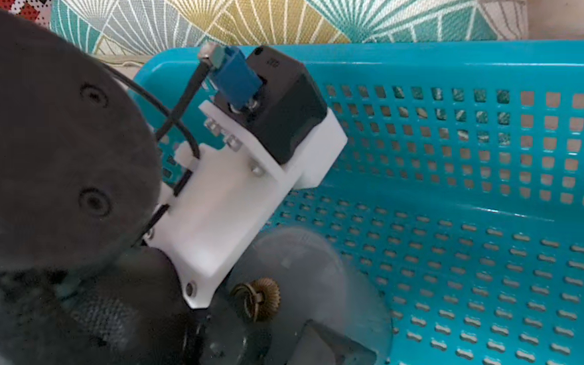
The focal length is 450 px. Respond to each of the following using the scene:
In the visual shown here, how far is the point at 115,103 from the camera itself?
104 millimetres

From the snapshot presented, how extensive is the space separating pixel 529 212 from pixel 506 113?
7.5 cm

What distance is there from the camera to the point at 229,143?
0.17 m

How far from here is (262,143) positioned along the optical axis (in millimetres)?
168

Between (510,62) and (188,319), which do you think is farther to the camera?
(510,62)

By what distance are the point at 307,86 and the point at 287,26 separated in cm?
12.6

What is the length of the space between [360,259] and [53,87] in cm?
24.8

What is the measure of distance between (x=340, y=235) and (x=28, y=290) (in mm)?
255

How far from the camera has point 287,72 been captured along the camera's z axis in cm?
17.3

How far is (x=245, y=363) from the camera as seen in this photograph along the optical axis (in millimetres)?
162

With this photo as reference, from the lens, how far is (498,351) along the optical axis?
0.25 m

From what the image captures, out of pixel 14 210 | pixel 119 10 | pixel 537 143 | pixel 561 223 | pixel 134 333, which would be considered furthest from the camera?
pixel 119 10

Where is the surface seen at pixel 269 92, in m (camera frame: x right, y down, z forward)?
(-0.008, -0.031, 0.171)

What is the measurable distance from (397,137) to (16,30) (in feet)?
0.73

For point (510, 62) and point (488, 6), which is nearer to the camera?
point (510, 62)

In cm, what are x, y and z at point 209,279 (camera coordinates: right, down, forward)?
(-3.2, 3.6, 17.2)

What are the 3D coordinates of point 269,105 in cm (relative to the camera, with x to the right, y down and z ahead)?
(-0.8, -2.6, 16.7)

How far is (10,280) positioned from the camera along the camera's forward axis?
0.08m

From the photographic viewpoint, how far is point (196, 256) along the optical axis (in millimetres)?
173

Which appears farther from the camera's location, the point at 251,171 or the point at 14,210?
the point at 251,171

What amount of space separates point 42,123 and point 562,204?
0.27 metres

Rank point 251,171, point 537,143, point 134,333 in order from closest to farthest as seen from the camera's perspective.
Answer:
point 134,333 → point 251,171 → point 537,143

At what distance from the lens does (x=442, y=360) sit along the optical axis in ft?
0.85
